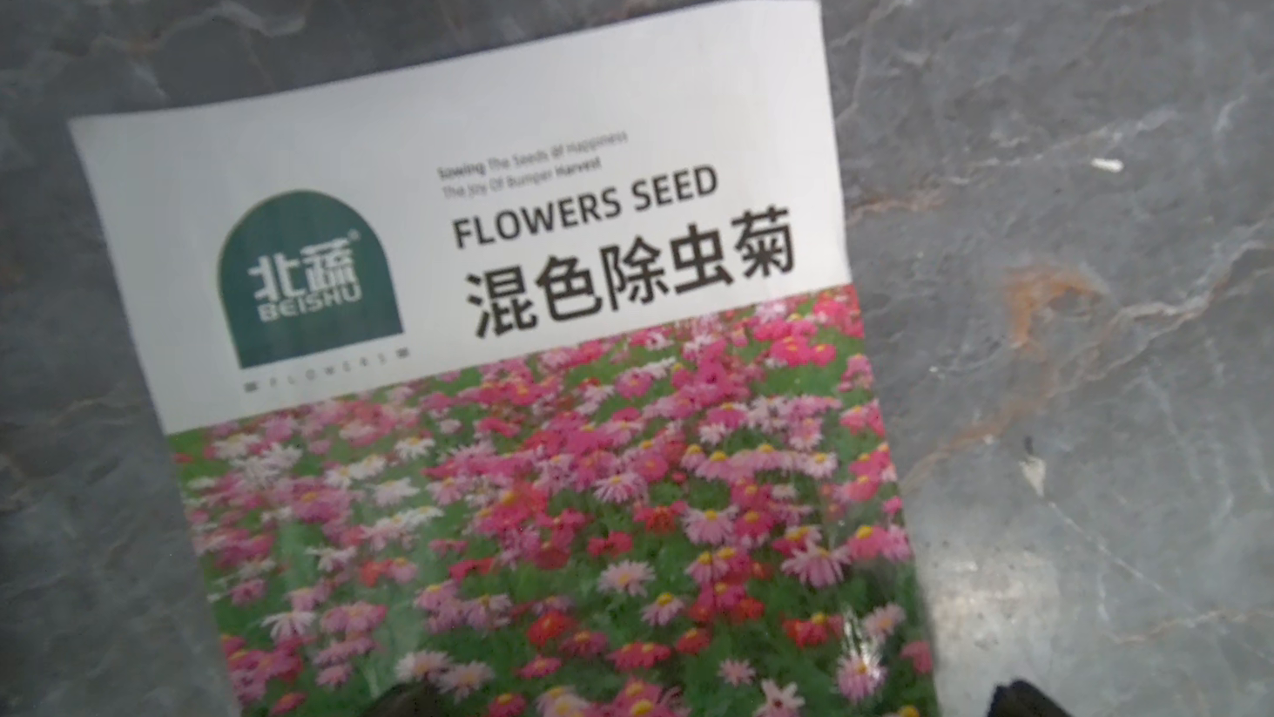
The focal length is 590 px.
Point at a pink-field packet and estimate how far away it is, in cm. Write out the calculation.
Position in the image: (488, 295)
Endpoints: (197, 558), (883, 437)
Span in pixels = √((883 - 197)² + (558 - 437)²) = 697 px
Actual span ≈ 11.1 cm
Distance from the camera = focal length × actual span / span in pixels = 590 × 11.1 / 697 = 9.4 cm
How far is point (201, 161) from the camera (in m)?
0.086
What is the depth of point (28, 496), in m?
0.087
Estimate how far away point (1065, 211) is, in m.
0.103
